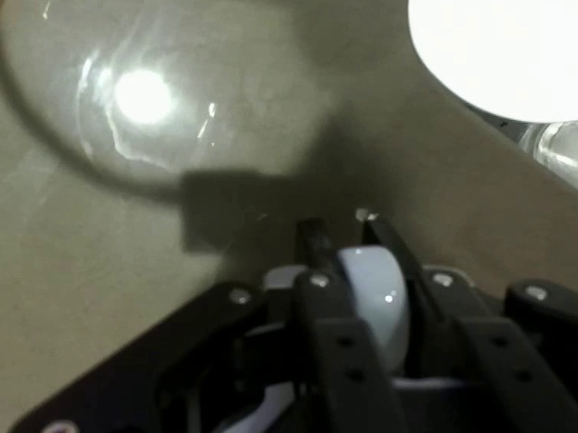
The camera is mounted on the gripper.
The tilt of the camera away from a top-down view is 19°.
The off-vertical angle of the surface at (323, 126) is 90°.
